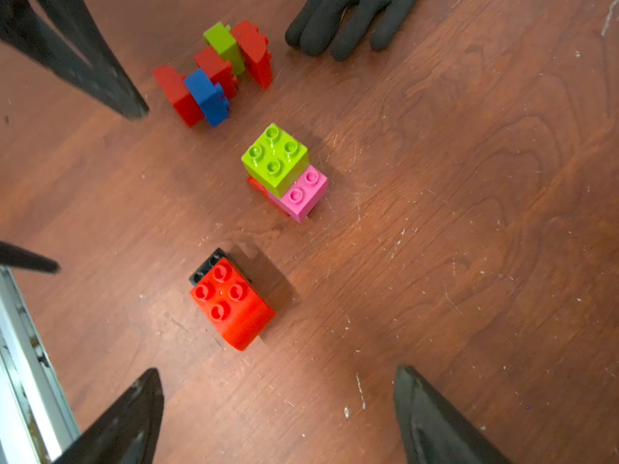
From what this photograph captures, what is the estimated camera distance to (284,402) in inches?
7.55

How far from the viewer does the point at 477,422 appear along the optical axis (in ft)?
0.602

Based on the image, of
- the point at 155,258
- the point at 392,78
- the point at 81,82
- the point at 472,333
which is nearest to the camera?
the point at 81,82

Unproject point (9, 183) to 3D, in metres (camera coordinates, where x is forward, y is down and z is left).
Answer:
(0.250, -0.045, 0.300)

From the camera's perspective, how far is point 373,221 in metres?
0.218

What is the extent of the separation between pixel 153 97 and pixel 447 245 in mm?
288

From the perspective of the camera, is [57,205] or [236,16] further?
[236,16]

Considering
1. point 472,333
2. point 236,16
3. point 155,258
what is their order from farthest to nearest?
point 236,16 → point 155,258 → point 472,333

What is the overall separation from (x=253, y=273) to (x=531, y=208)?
203mm

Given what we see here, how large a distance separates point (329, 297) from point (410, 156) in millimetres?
120

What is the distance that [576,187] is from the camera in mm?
216

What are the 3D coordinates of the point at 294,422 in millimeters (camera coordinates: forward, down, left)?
(189, 117, 11)

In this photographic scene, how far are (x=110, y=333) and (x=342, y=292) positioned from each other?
18.3 centimetres

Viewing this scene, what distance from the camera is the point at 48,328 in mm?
212

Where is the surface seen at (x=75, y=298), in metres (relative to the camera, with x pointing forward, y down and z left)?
(0.217, 0.052, 0.195)

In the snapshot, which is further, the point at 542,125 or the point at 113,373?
the point at 542,125

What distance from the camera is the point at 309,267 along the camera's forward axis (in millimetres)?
212

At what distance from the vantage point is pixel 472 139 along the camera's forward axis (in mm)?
230

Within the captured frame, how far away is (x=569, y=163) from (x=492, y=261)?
90 mm

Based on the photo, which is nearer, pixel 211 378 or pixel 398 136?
pixel 211 378

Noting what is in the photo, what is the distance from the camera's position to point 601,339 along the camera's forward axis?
7.55 inches

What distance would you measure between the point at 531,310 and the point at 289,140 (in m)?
0.186

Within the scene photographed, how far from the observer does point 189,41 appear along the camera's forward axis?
27.3cm
